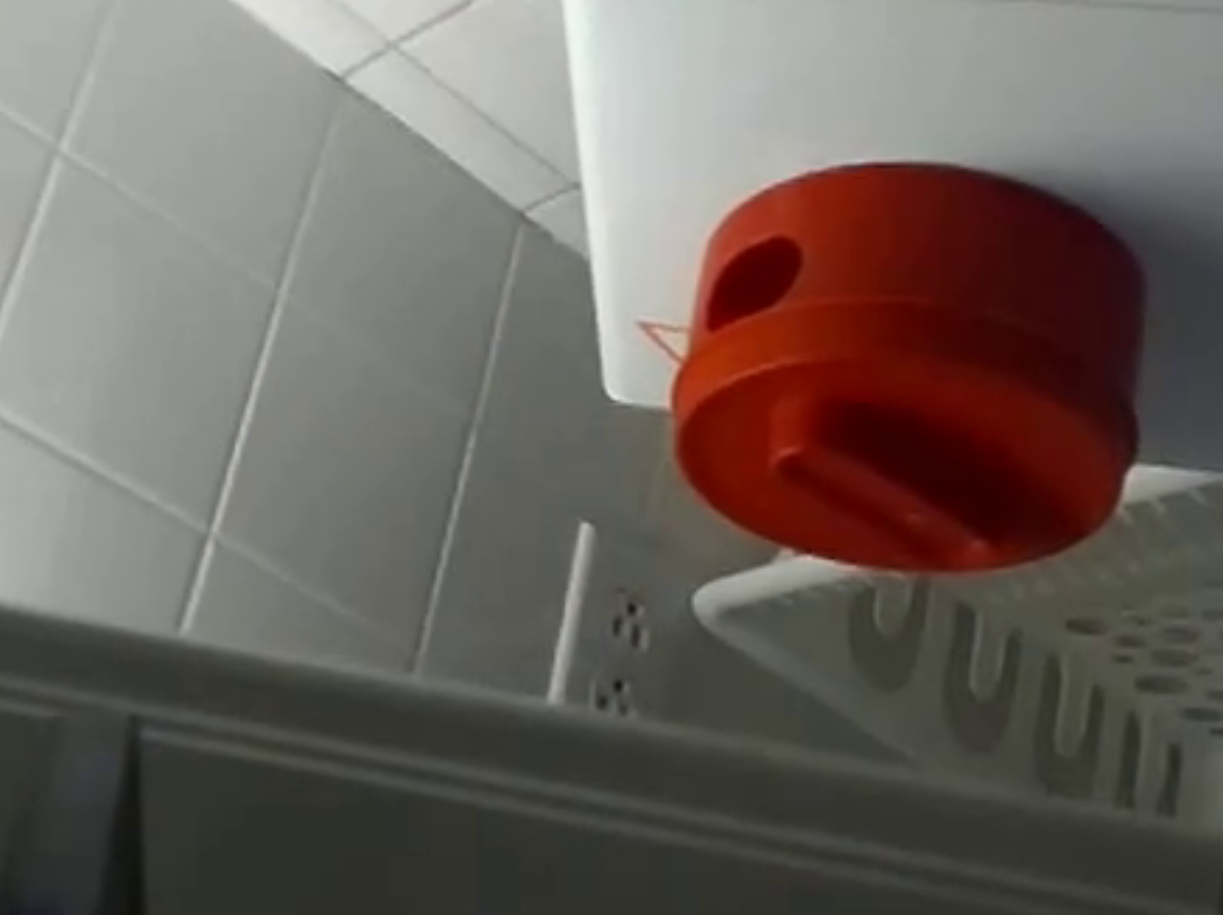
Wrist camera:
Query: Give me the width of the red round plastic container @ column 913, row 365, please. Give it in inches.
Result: 4.4 in
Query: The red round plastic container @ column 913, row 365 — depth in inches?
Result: 19.8 in
